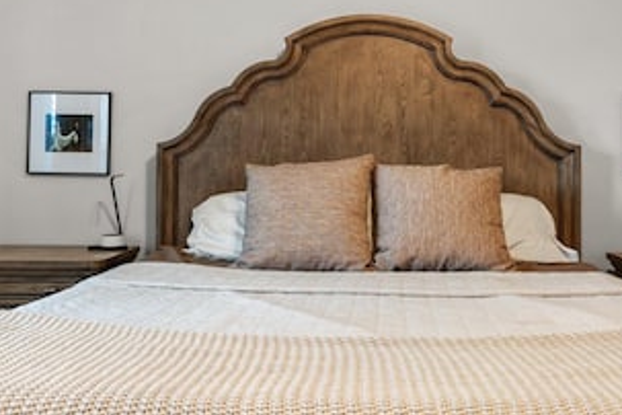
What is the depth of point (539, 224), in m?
2.873
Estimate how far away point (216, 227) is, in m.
2.863
